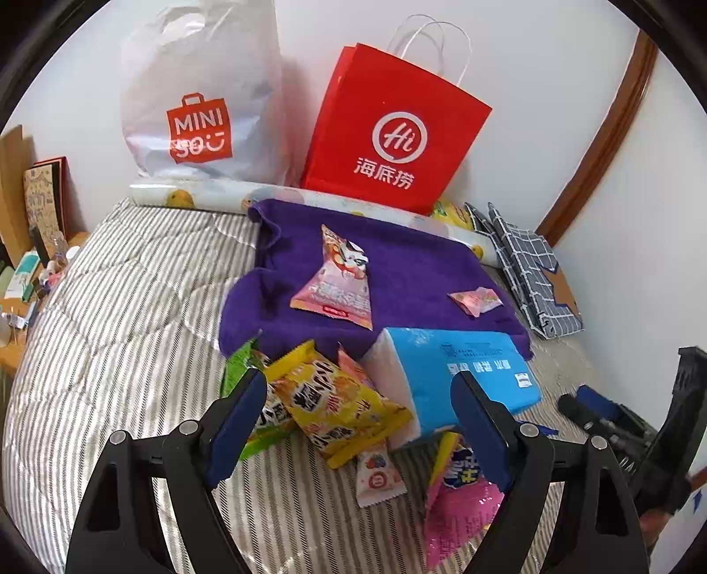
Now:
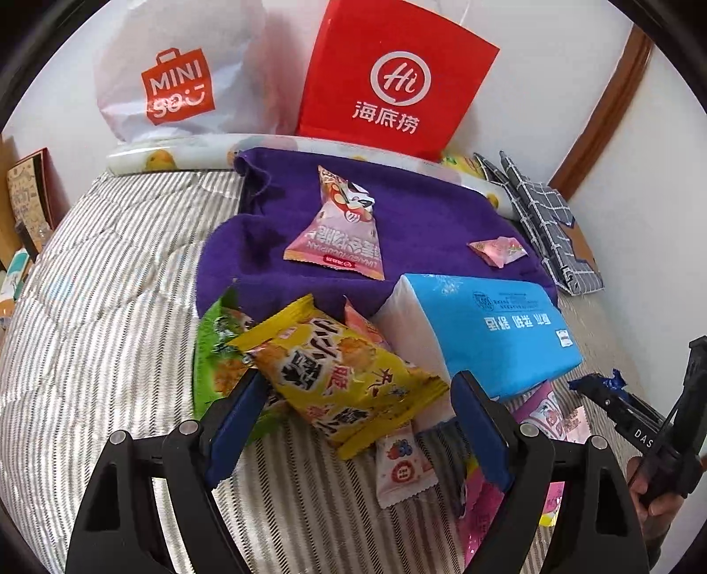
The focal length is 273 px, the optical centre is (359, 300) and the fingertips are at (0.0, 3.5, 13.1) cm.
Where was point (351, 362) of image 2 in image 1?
[342, 394]
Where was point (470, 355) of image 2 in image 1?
[433, 393]
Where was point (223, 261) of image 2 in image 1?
[245, 309]
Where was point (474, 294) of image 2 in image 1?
[442, 345]
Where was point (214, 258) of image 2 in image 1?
[237, 306]
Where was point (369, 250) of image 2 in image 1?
[361, 303]
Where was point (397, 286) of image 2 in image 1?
[380, 337]
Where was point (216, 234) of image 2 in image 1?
[237, 285]
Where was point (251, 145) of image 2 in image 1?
[264, 196]
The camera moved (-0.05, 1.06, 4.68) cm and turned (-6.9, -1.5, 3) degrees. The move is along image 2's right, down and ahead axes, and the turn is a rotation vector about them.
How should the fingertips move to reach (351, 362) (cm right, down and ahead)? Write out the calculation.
Same point in image 1: (342, 394)
Lens distortion: small
Corrected for the turn = (342, 394) rotated by (6.9, 1.5, -3) degrees = (354, 359)
Shift in x = 354 - 351 = 3 px, too small to triangulate
Depth ~ 10.9 cm
Right of the camera = (x - centre x) * depth / focal length = (351 - 359) * 10.9 / 273 = -0.3 cm
Down from the camera = (y - centre y) * depth / focal length = (362 - 300) * 10.9 / 273 = 2.5 cm
From the fingertips = (right, down, depth) - fingertips = (-0.3, 2.5, 10.9) - (0.0, 3.5, 13.1) = (-0.3, -1.0, -2.2) cm
Between the fingers? maybe
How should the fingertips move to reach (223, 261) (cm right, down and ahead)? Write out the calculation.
Same point in image 1: (245, 309)
Lens distortion: too large to triangulate
Depth ~ 14.3 cm
Right of the camera ~ -7.9 cm
Down from the camera ~ -2.3 cm
From the fingertips = (right, down, depth) - fingertips = (-7.9, -2.3, 14.3) - (0.0, 3.5, 13.1) = (-7.9, -5.8, 1.2) cm
Between the fingers? no
